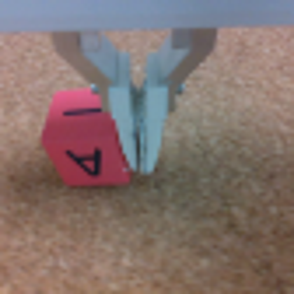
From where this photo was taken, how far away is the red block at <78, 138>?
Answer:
15.8 cm.
